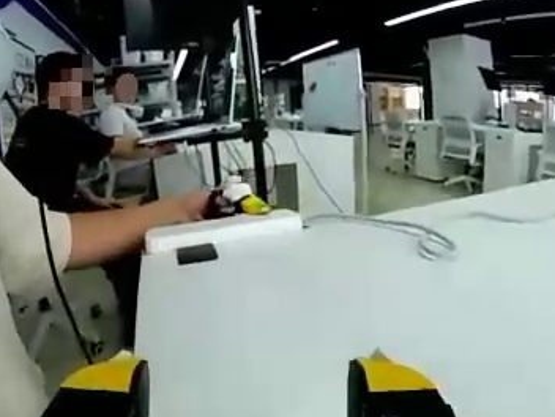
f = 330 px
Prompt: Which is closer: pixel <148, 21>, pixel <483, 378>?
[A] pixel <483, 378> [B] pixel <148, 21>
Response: [A]

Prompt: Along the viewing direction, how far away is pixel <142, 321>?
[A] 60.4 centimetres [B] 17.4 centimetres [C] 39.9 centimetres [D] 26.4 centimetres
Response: [D]

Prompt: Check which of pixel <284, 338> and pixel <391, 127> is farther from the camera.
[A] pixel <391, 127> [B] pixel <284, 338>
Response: [A]

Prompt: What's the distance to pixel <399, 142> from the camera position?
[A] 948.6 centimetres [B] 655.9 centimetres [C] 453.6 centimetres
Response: [C]

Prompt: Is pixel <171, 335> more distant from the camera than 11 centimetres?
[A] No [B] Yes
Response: [B]

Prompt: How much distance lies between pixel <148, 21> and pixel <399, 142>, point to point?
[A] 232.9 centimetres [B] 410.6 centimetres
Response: [B]

